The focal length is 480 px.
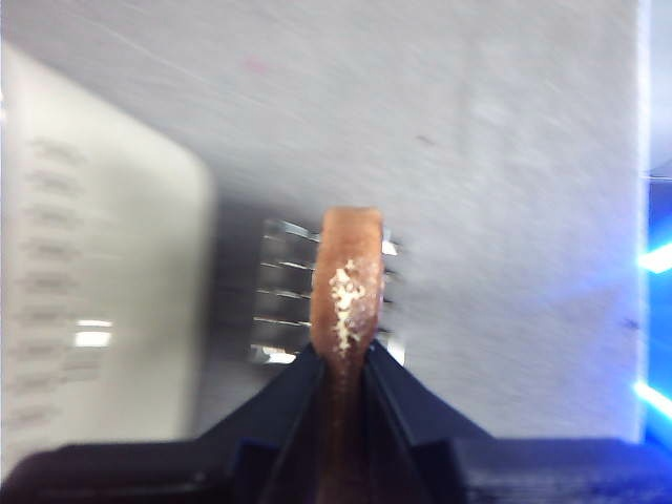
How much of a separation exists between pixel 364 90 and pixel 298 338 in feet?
0.57

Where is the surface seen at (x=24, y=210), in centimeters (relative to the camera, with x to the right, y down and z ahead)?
(-12.1, -1.6, 18.1)

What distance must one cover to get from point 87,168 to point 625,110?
0.969 ft

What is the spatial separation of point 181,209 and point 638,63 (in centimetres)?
28.9

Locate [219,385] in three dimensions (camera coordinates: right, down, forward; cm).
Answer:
(-8.6, 9.2, 33.1)

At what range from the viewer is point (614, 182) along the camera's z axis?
0.28 metres

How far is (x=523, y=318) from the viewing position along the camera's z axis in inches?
11.44

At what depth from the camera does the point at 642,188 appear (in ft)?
0.93

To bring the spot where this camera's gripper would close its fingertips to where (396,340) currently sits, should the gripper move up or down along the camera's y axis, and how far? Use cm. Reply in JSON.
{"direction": "down", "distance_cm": 3.0}

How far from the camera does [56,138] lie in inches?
7.65

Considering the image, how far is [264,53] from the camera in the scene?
342 millimetres

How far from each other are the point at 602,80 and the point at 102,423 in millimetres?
338

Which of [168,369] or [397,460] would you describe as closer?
[397,460]

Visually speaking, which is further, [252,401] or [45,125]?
[45,125]

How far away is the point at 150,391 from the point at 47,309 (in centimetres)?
9.5

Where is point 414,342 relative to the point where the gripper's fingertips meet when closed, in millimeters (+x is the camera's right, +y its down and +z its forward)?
(45, 31, 170)

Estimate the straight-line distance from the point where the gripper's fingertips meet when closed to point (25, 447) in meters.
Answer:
0.15

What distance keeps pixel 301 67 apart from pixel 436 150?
11.2cm

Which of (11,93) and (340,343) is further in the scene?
(11,93)

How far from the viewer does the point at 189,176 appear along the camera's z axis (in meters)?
0.30

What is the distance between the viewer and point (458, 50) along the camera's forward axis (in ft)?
1.02

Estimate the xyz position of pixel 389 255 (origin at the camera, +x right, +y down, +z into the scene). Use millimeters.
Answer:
(29, 2, 311)

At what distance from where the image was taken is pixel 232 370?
1.080 ft

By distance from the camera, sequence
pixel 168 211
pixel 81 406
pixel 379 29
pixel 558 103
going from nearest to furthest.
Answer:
pixel 81 406
pixel 168 211
pixel 558 103
pixel 379 29

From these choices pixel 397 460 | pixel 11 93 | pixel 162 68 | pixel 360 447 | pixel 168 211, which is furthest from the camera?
pixel 162 68

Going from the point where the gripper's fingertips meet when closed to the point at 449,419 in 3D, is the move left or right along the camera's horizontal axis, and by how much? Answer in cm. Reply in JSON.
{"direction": "right", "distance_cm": 1.9}

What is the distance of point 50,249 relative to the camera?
19.4 cm
